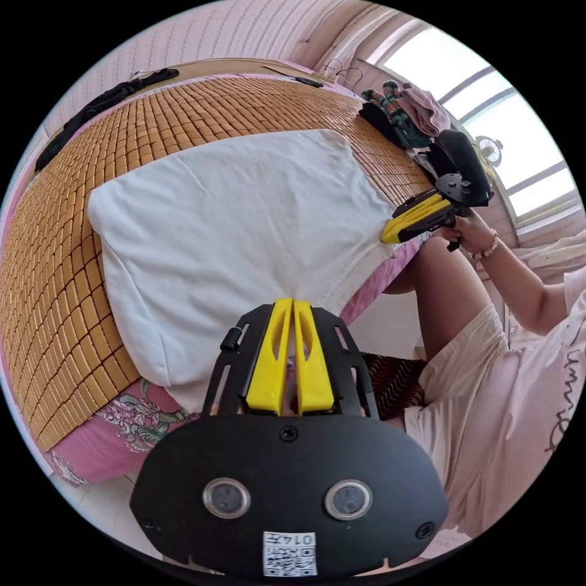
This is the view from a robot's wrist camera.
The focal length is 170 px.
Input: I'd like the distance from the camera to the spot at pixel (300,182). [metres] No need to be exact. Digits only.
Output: 0.27
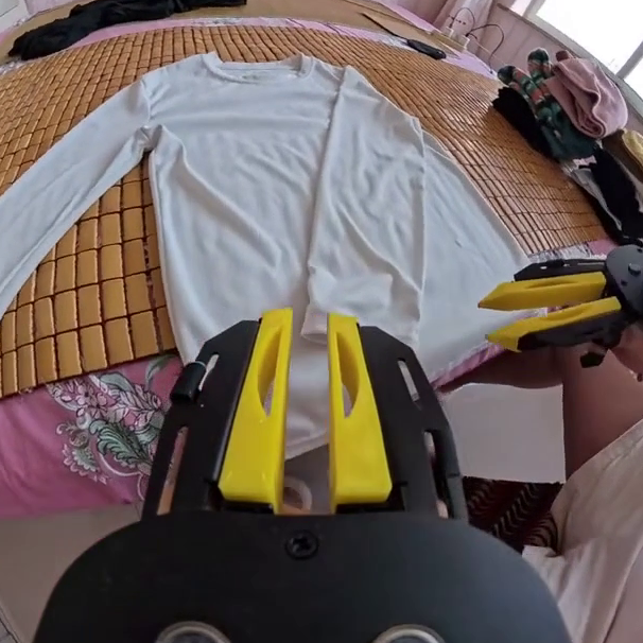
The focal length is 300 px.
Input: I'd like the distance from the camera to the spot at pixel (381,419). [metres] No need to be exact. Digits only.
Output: 0.08
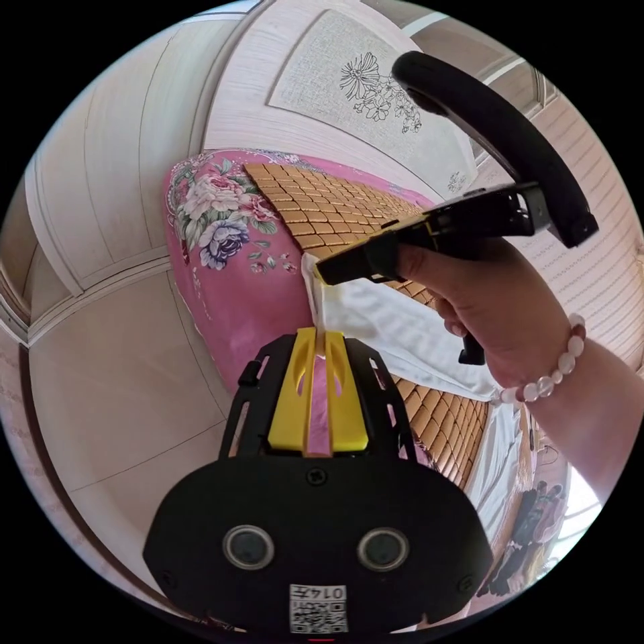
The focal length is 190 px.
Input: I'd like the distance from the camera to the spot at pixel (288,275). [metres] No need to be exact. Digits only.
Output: 0.23
